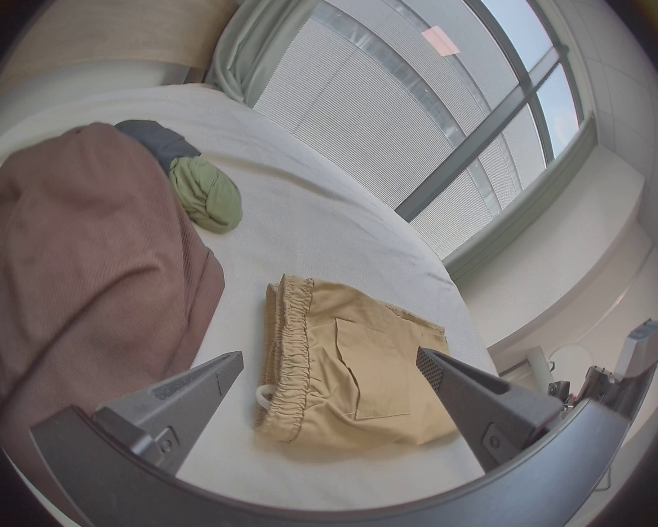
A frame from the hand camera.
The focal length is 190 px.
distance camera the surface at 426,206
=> 131 cm.
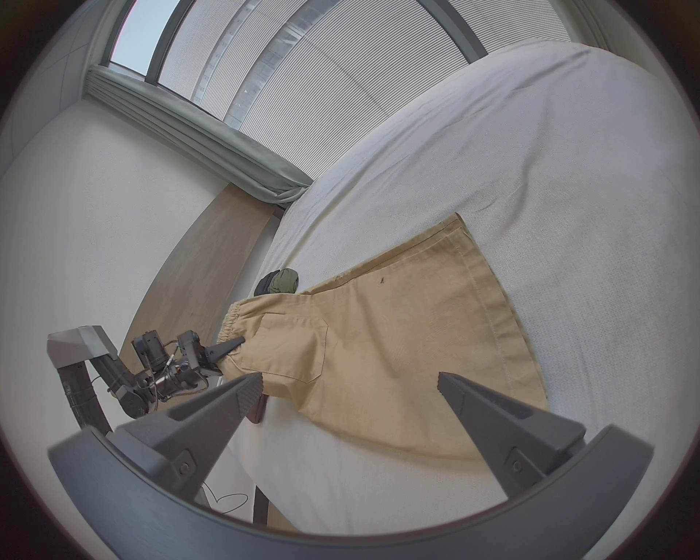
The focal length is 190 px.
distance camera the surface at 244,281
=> 104 cm.
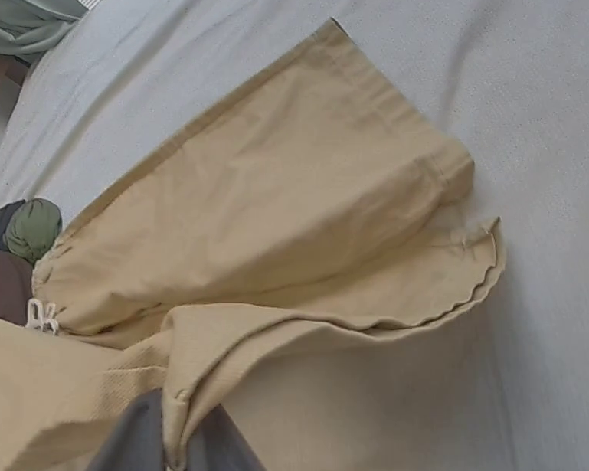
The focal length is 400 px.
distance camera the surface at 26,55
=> 112 cm.
